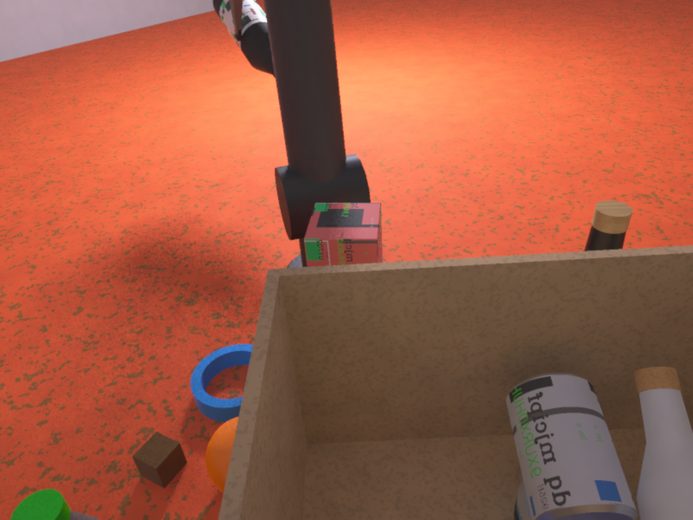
1. what depth is the surface at 438,276 at
Use millimeters.
Around 424 millimeters.
2. What's the camera's distance to the can @ 566,451? Use millimeters.
Around 389 millimeters.
3. Please give distance of the surface at 285,221 from the block @ 159,459. Use millimeters.
Around 324 millimeters.
4. What distance is the block @ 159,459 from the camera at? Use millimeters.
Around 503 millimeters.
5. Estimate the distance from the camera to the surface at 584,326. Use millimeters.
Around 456 millimeters.
6. Measure the straight-line distance from the surface at 584,326 to the can @ 566,451. Use millimeters.
Around 116 millimeters.
7. Where along the depth axis is the surface at 391,47, counting from the camera? Use millimeters.
Around 2066 millimeters.
